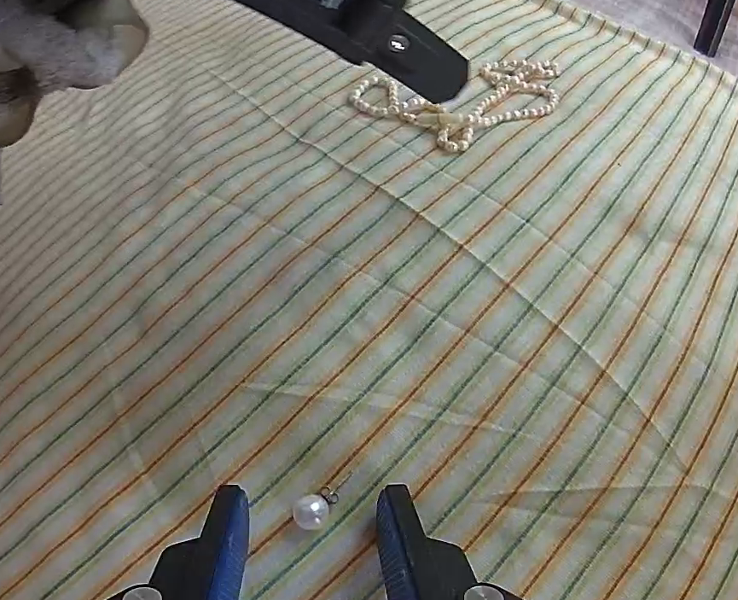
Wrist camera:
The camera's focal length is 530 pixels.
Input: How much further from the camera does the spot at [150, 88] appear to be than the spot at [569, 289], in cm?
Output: 7.4
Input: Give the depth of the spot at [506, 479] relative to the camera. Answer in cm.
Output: 12.1
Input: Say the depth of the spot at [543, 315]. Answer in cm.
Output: 14.7
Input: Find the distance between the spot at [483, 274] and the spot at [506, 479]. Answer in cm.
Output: 6.2
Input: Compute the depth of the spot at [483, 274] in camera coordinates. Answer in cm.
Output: 15.5
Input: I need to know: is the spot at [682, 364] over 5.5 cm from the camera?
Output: Yes
